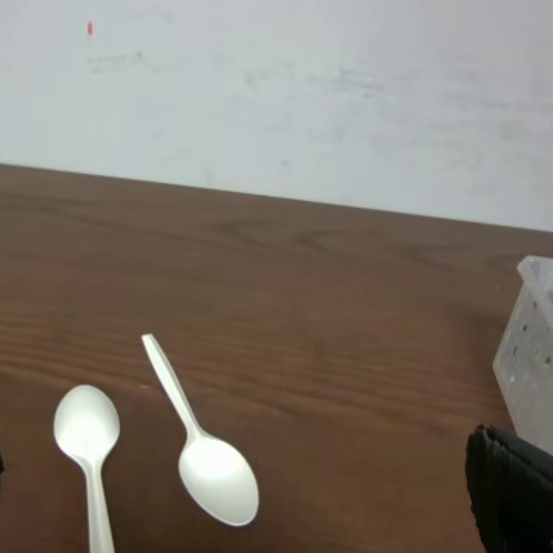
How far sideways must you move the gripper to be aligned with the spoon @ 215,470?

left by 0.6 cm

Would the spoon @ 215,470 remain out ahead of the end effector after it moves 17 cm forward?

no

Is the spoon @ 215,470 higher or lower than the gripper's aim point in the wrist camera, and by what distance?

down by 14.0 cm

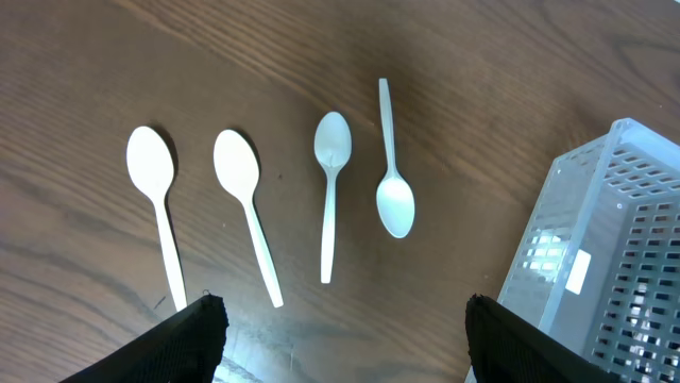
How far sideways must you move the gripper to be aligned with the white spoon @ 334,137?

left by 0.8 cm

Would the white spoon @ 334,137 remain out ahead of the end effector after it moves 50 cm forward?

no

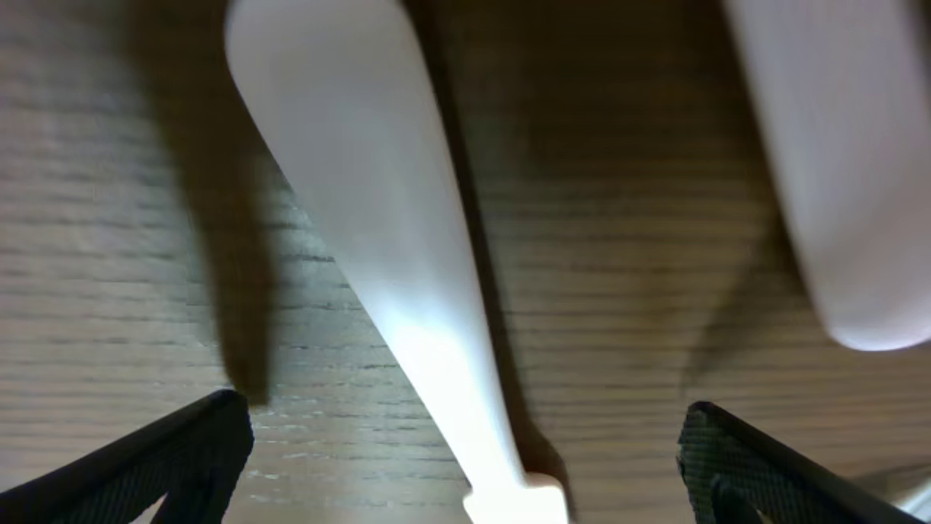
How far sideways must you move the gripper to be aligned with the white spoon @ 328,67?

left by 1.5 cm

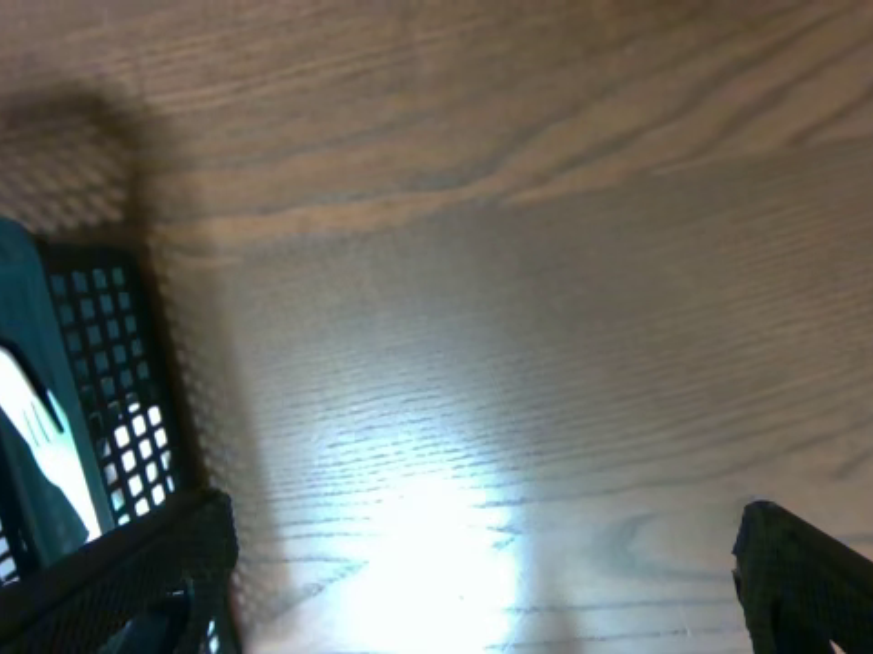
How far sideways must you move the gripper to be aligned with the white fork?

left by 23.3 cm

